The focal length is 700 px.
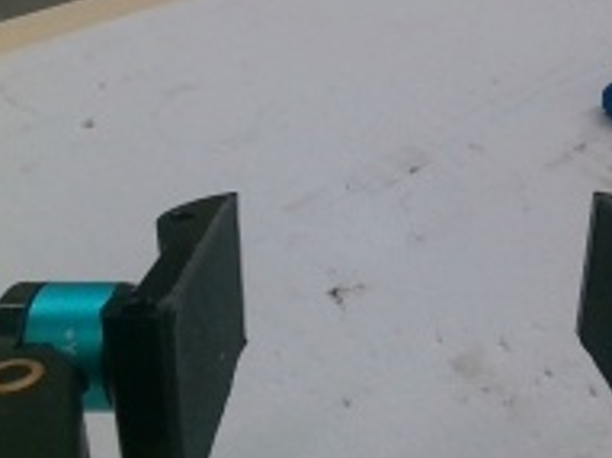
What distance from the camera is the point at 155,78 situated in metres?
0.354

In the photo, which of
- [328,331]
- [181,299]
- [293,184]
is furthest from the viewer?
[293,184]

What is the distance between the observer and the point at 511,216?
266mm

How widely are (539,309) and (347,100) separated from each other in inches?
5.77

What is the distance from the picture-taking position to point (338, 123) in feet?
1.042

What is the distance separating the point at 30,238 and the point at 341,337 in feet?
0.418

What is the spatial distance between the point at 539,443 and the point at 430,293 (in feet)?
0.211

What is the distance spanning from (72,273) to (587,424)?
0.181m

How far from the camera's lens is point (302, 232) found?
0.873 feet

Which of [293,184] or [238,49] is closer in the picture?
[293,184]

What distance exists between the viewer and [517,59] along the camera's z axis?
355 mm

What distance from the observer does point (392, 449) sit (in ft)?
0.645

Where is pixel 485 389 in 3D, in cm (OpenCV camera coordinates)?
(5.5, 4.9, 20.9)

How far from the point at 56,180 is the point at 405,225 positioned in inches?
5.75

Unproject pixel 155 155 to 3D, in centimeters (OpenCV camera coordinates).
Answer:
(-6.4, -3.2, 30.6)

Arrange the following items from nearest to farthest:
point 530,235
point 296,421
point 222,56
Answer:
point 296,421
point 530,235
point 222,56

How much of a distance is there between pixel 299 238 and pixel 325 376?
0.207 feet

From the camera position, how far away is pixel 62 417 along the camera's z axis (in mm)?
65

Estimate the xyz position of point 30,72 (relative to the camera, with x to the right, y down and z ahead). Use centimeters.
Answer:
(-13.9, -8.0, 36.4)

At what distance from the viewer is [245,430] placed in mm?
204

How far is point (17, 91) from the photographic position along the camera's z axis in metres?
0.351

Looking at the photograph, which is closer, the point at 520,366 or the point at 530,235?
the point at 520,366

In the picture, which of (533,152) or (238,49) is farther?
(238,49)
